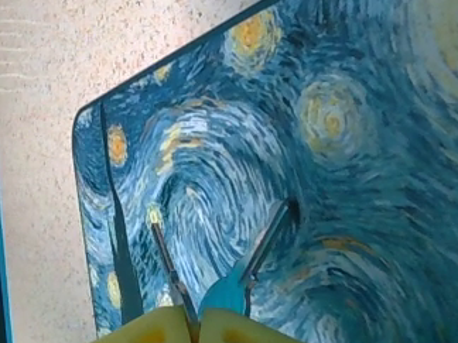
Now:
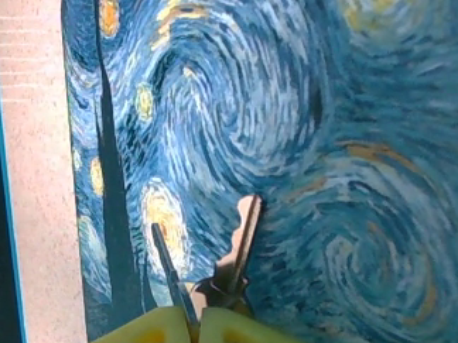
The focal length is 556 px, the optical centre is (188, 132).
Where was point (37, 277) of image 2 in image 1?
[25, 263]
